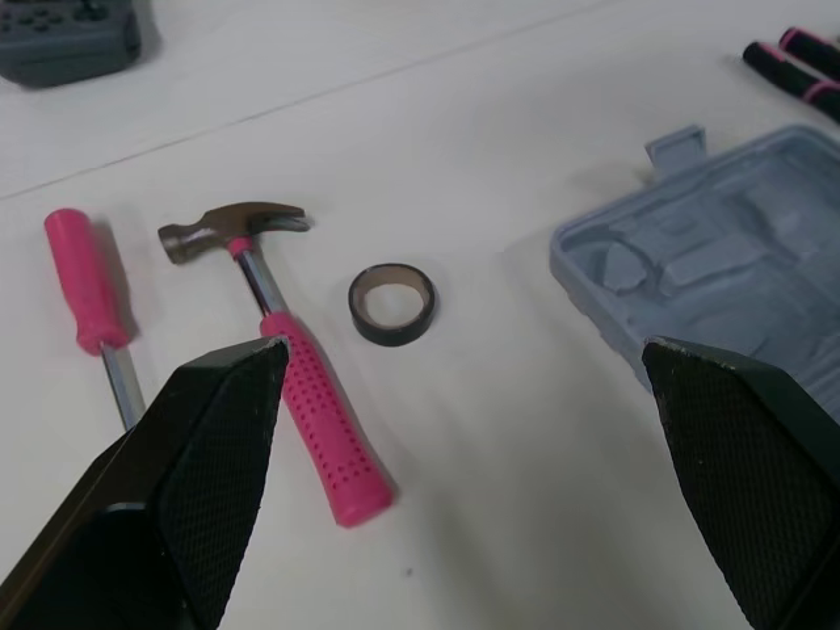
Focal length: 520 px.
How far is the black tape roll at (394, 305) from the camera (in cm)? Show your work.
True size: about 4.0 cm
Edges: (349, 305), (435, 305)
Size in pixels = 435 - 349 = 86 px
Distance from the camera = focal length * true size / size in pixels = 520 * 4.0 / 86 = 24.2 cm
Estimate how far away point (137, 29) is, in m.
0.363
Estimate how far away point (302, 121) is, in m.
0.336
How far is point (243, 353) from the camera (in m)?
0.082
